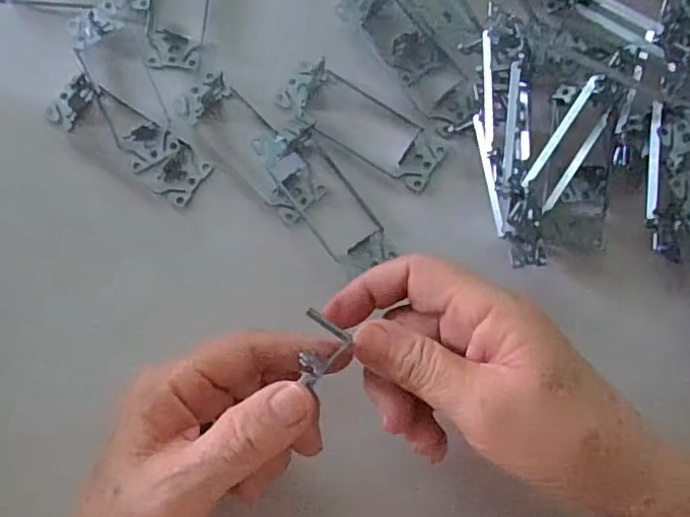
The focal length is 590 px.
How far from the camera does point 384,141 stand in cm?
35.3

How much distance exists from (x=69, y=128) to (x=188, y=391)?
0.634 feet

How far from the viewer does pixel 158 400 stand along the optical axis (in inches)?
9.74

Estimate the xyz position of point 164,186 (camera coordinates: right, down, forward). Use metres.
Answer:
(-0.107, -0.043, 0.345)

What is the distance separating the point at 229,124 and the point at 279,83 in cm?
4.0

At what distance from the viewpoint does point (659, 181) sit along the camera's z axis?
12.73 inches

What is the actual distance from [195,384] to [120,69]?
0.210 meters

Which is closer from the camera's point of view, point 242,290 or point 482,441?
point 482,441

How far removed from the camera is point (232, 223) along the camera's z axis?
34.6cm

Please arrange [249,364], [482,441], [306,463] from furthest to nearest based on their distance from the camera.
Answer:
[306,463] → [249,364] → [482,441]

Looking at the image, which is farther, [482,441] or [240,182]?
[240,182]

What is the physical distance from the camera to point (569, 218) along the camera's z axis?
1.099 ft

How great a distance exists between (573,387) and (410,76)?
211 mm

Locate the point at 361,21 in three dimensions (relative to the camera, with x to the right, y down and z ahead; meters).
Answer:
(0.010, -0.146, 0.361)

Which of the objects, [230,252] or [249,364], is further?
[230,252]

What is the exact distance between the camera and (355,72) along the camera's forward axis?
359 millimetres

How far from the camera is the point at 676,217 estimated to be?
0.324m

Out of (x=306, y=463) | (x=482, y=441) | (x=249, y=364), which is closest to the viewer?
(x=482, y=441)

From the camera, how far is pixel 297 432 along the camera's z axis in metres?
0.237

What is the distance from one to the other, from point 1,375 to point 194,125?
0.185 metres

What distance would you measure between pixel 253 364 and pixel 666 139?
0.254 metres

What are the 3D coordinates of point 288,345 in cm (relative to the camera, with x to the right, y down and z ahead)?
(-2.6, 4.0, 27.2)

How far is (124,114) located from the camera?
35.1cm
